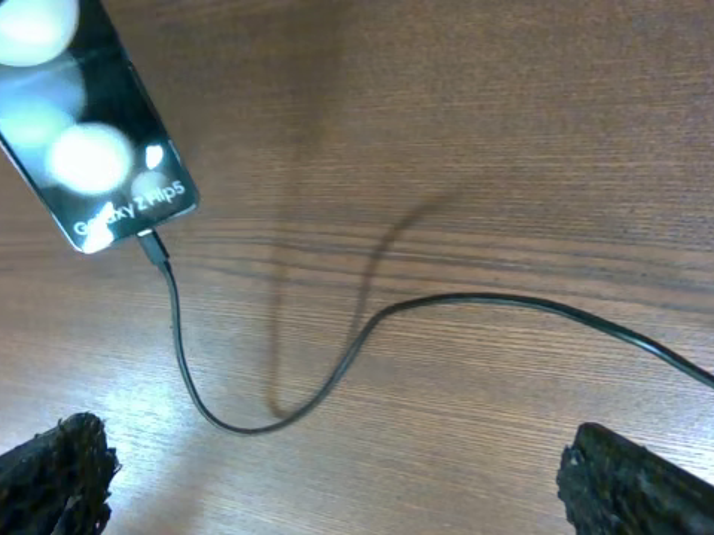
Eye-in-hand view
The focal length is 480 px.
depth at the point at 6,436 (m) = 0.429
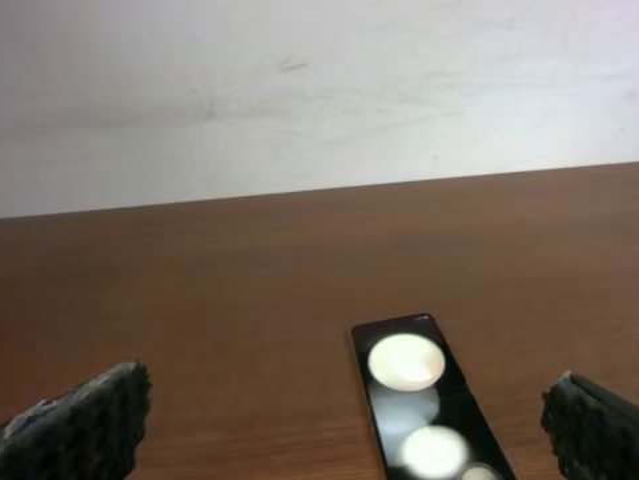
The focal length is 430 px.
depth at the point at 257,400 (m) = 0.309
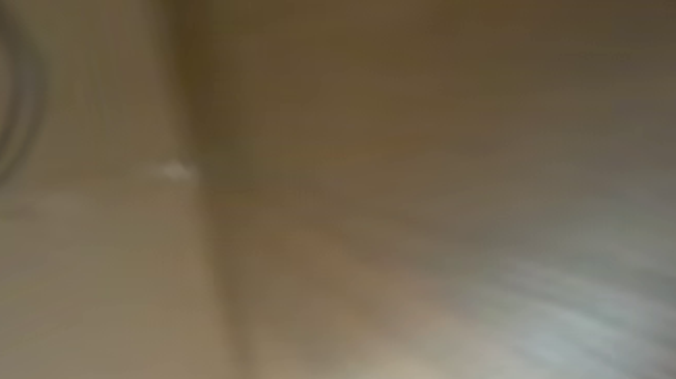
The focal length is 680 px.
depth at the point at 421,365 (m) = 0.413
